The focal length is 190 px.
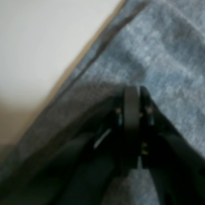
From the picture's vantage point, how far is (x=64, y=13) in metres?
0.128

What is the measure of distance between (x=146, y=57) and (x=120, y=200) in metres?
0.085

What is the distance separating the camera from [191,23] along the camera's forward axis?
0.418 feet

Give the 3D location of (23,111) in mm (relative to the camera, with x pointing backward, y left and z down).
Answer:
(-114, 43, 5)

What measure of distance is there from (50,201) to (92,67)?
8.3 centimetres

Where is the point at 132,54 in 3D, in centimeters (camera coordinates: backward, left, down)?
(-12.0, -1.9, -3.0)

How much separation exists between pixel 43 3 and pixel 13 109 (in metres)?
0.070

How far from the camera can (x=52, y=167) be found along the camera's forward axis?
67 mm

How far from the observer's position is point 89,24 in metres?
0.125

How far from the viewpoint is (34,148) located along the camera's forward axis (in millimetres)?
112

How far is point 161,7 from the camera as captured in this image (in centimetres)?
12.9

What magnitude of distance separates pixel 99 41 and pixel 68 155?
8.0 centimetres

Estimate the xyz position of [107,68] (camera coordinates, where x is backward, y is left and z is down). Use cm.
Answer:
(-12.2, -0.4, -2.1)

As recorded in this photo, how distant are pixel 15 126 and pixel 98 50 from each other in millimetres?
66

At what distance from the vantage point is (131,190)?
9.9cm

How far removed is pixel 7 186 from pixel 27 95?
1.96 inches

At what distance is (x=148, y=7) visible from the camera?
12.9cm

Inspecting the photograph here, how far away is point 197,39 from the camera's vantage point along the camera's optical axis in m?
0.121
